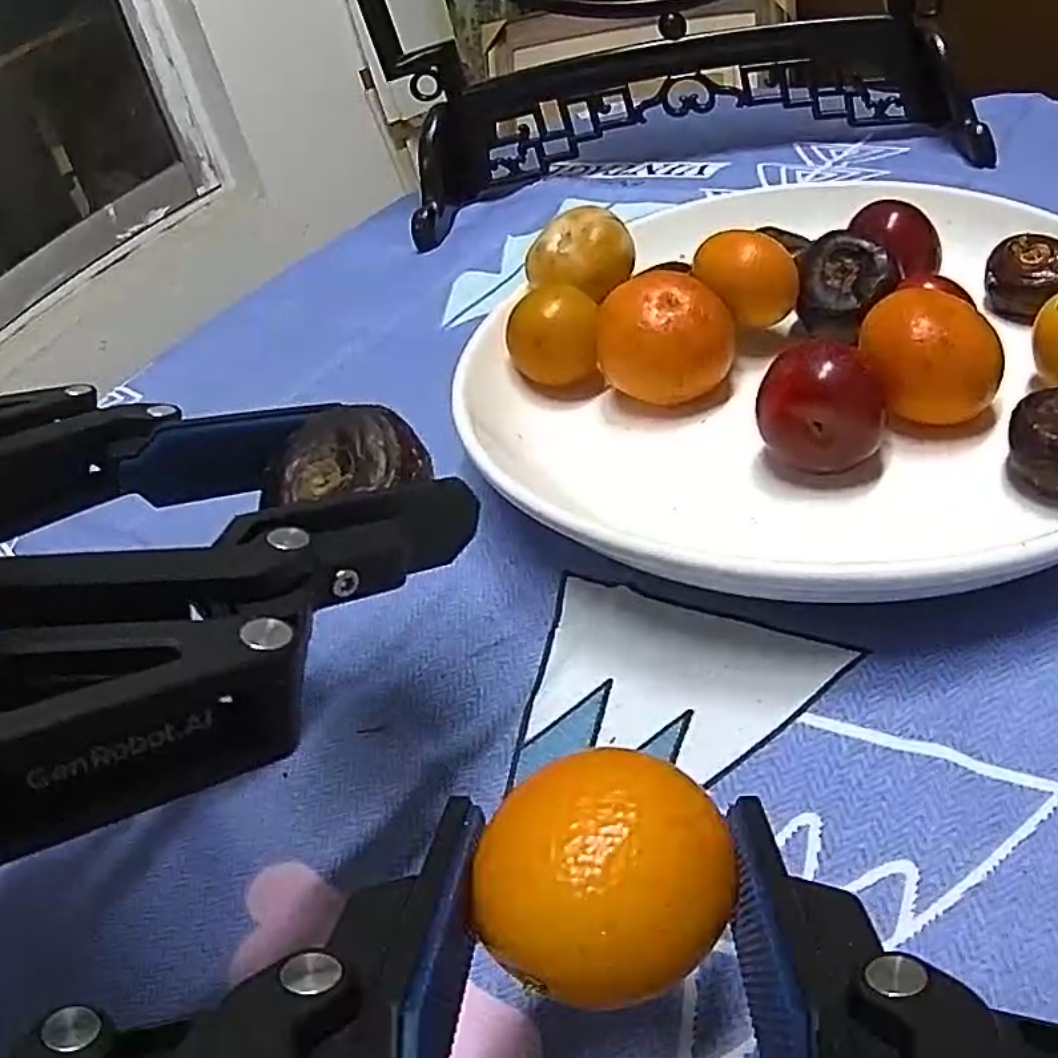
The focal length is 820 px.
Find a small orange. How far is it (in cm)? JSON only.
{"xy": [604, 863], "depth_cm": 9.9}
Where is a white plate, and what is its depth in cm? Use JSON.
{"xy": [679, 497], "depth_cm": 24.2}
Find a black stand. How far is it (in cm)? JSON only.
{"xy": [879, 71], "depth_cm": 45.8}
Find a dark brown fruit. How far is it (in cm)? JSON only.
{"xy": [353, 449], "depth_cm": 16.3}
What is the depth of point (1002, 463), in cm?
22.1
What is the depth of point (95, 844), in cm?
20.5
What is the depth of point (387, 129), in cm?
135.2
